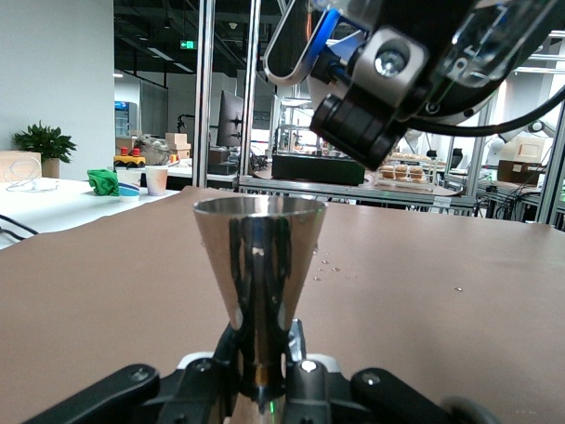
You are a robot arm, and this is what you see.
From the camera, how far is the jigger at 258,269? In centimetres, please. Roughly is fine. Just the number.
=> 10
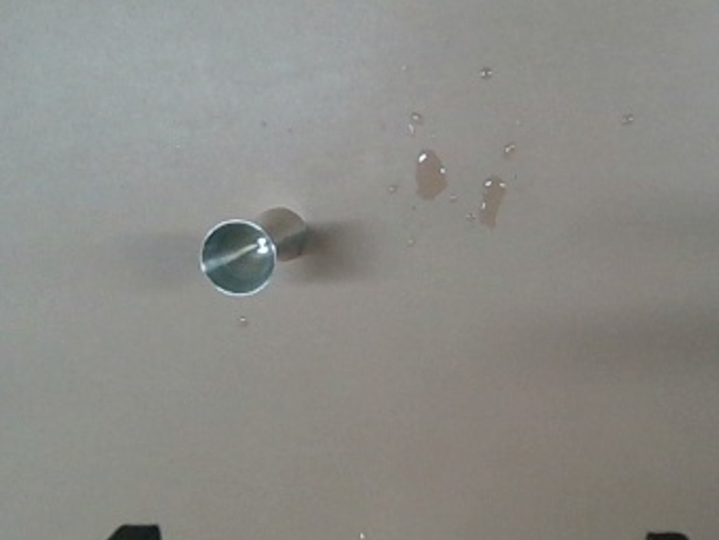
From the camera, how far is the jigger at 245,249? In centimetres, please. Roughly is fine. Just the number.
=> 54
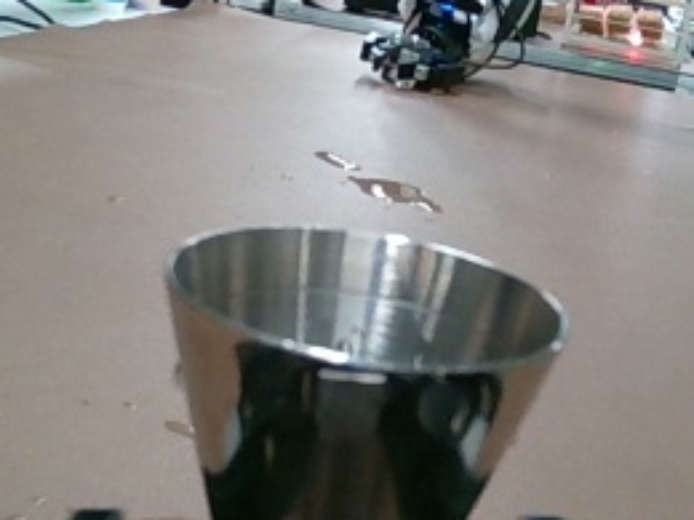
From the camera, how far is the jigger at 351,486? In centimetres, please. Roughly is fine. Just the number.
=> 11
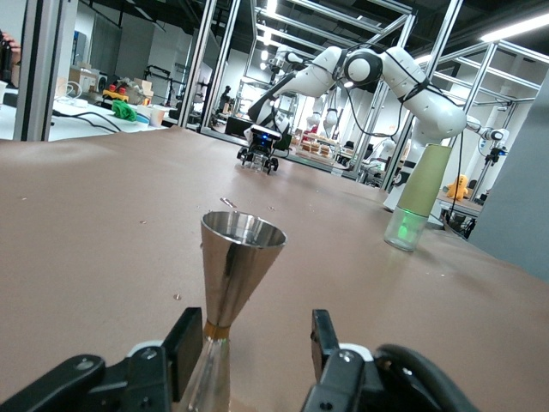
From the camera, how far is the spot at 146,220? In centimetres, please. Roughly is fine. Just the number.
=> 46
